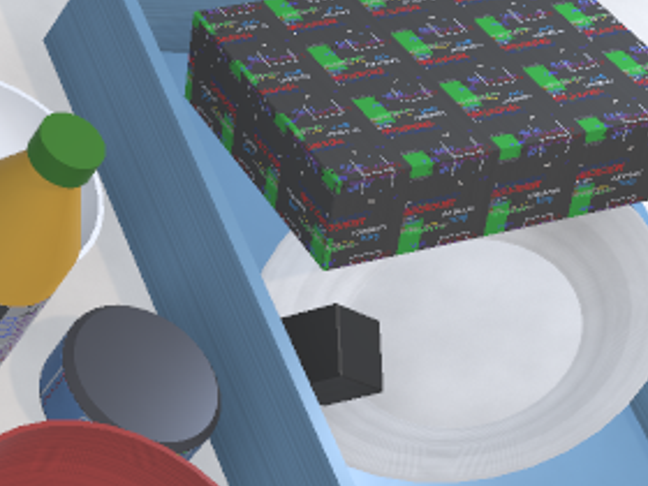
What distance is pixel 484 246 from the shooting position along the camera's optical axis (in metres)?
1.240

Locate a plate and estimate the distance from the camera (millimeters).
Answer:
(491,343), 1196 millimeters

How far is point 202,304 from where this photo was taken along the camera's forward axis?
1152 millimetres

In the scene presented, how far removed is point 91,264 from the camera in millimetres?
1181

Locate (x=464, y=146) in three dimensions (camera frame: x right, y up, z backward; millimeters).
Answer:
(69, 47, -1142)

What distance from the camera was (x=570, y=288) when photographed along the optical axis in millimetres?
1211

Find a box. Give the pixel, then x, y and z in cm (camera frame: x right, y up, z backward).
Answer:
[440, 107], at (5.9, 6.9, -116.9)

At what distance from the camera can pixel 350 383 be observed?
114.0cm

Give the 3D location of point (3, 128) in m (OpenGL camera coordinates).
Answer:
(-0.166, 0.059, -1.186)

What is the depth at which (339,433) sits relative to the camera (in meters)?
1.159

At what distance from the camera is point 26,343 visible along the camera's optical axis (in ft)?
3.695

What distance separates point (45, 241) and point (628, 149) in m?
0.359

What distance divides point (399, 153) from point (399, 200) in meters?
0.023

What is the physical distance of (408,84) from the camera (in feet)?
3.880

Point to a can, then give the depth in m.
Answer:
(133,378), 1.100 m
